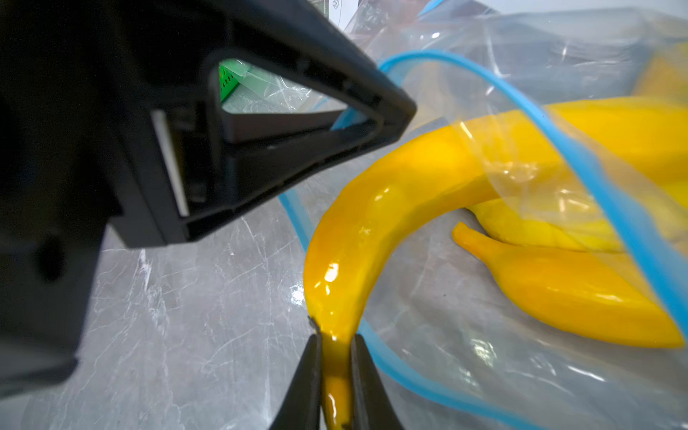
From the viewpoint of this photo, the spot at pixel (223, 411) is 15.0 cm away.
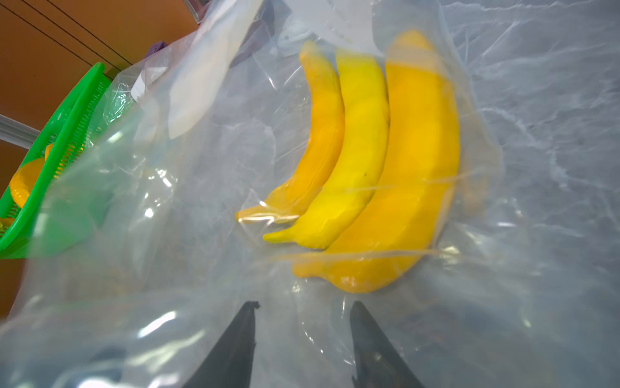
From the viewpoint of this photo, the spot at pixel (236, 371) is 7.3 cm away.
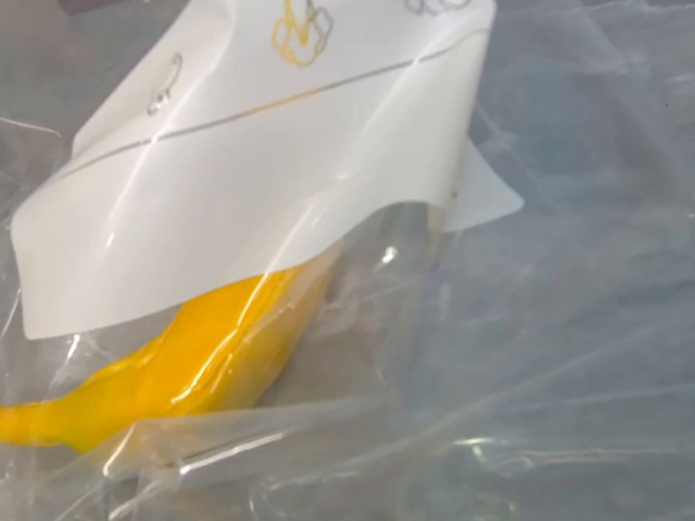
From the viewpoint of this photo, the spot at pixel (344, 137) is 10.2 cm away.
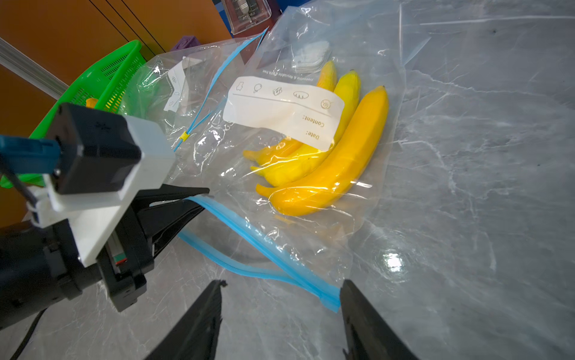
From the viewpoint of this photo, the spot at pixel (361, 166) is 20.9 cm away.
